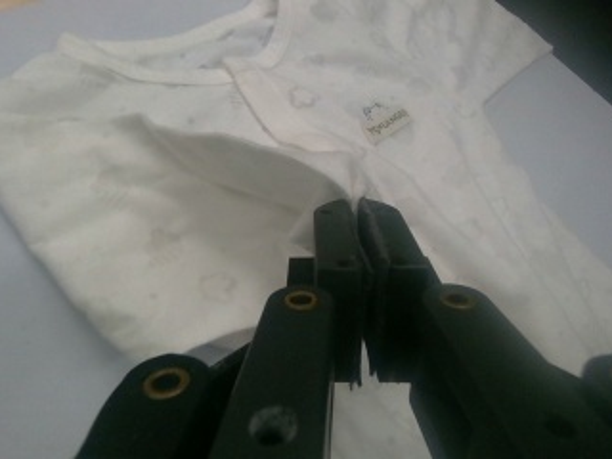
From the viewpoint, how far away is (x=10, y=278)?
0.147 metres

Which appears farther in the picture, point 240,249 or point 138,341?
point 240,249

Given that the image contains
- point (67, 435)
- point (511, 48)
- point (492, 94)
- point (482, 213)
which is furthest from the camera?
point (511, 48)

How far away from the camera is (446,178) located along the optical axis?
23.0 centimetres

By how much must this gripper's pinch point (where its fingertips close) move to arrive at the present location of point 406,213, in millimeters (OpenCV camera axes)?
(39, -10, 94)

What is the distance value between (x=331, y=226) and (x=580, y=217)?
0.769ft

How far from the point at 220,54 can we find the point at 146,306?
0.141m

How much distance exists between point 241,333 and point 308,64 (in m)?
0.163

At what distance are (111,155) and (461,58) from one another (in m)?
0.245

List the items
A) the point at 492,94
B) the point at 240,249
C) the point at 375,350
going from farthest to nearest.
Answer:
1. the point at 492,94
2. the point at 240,249
3. the point at 375,350

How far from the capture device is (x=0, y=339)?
13.8 cm

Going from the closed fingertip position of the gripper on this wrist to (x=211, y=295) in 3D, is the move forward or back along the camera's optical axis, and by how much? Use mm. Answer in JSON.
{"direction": "forward", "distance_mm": 43}

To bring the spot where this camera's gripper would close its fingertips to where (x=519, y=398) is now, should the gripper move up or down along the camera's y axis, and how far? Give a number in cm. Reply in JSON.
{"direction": "down", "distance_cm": 2.0}

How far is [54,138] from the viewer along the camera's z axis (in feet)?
0.548

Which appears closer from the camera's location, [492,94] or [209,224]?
[209,224]

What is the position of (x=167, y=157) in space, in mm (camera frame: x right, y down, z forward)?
(-59, -30, 177)

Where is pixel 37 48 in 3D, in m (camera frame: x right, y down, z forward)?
(-0.123, -0.083, 0.190)

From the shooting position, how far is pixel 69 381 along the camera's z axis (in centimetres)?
13.9

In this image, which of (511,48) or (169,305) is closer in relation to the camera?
(169,305)

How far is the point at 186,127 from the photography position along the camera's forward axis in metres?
0.190

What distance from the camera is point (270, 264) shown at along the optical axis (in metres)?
0.167

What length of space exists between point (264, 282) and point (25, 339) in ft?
0.275

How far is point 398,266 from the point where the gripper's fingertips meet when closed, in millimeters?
32

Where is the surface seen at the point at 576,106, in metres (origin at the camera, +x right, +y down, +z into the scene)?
(0.209, -0.095, 0.316)

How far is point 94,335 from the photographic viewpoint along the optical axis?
14.8 cm

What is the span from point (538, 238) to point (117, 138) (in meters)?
0.222

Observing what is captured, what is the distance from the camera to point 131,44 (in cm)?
20.6
